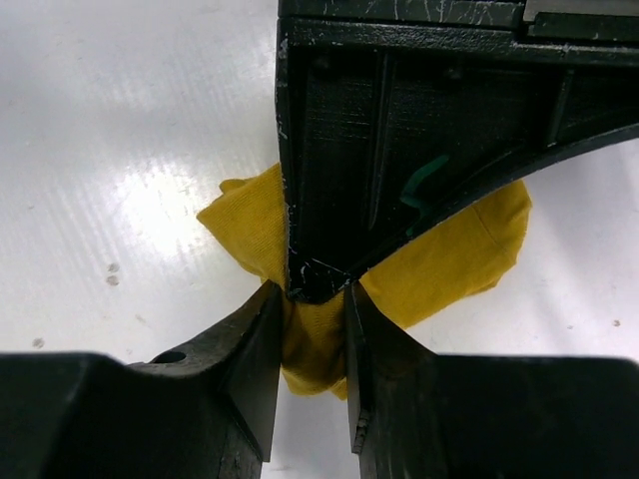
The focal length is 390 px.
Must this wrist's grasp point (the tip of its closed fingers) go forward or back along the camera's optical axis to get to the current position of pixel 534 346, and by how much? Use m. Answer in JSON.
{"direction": "forward", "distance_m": 0.027}

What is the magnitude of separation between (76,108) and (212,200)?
66 millimetres

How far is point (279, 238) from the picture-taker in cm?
13.6

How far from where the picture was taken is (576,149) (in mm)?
84

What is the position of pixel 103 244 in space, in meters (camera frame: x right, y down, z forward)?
(-0.092, 0.003, 0.159)

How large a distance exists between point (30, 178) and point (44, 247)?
1.13 inches

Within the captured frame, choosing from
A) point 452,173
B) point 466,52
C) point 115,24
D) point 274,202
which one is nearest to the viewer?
point 466,52

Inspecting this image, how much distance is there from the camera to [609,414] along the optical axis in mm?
31

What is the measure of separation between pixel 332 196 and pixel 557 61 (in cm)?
5.9

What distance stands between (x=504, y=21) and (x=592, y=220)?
0.137 metres

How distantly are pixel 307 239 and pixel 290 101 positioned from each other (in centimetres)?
4.0

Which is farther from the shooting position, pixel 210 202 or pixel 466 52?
pixel 210 202

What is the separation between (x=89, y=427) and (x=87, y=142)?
0.155m

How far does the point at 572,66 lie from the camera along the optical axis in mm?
77

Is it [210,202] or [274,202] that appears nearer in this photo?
[274,202]

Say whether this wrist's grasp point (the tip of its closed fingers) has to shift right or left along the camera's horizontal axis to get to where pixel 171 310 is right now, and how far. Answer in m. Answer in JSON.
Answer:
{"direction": "left", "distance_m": 0.060}

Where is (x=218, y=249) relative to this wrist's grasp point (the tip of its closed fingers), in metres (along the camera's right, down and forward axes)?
(-0.040, -0.013, 0.014)

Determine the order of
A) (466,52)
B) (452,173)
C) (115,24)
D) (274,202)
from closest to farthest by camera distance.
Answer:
(466,52) → (452,173) → (274,202) → (115,24)

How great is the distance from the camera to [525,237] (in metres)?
0.175

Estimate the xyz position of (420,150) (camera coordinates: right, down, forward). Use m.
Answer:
(0.023, -0.022, 0.097)

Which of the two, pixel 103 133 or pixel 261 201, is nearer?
pixel 261 201

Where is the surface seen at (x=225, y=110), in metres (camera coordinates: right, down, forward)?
(-0.043, -0.053, 0.163)

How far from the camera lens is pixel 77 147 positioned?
6.21 inches

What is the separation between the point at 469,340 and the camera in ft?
0.568

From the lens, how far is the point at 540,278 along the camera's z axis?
176mm

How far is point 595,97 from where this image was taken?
0.083 meters

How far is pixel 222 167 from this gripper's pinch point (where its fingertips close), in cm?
6.3
